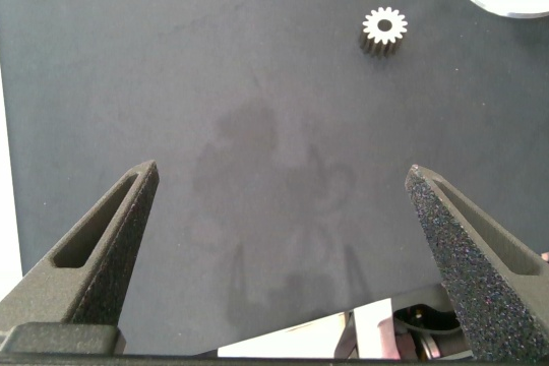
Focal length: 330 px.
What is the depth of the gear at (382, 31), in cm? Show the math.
True span ≈ 3.9 cm
Edges: (363, 24), (400, 38)
Span in pixels = √((400 - 363)² + (38 - 24)²) = 40 px
Distance = focal length × true span / span in pixels = 330 × 3.9 / 40 = 32.2 cm
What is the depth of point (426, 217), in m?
0.111
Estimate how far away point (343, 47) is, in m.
0.356
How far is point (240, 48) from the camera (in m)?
0.370
